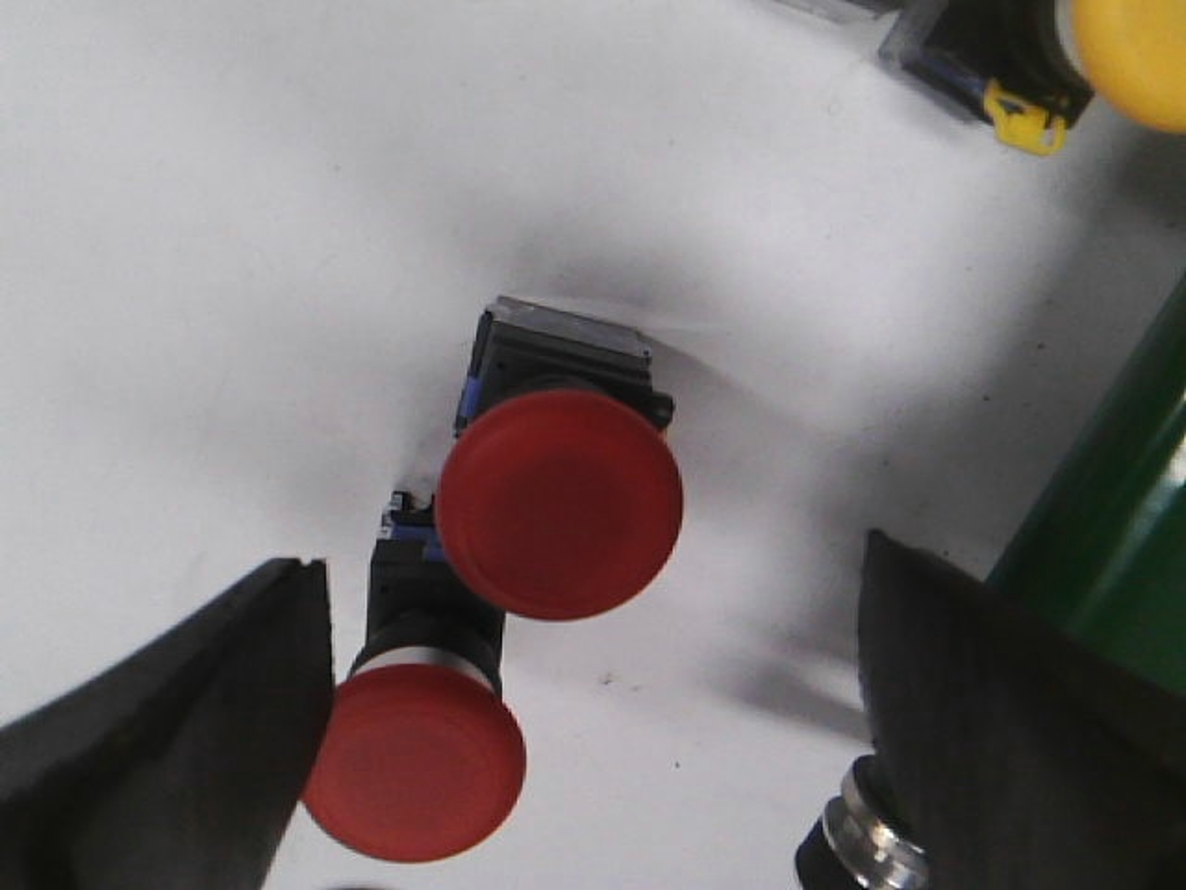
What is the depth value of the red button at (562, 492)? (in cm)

13.8 centimetres

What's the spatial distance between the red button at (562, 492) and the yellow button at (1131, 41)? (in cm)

10.1 centimetres

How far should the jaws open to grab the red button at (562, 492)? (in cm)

3.8 centimetres

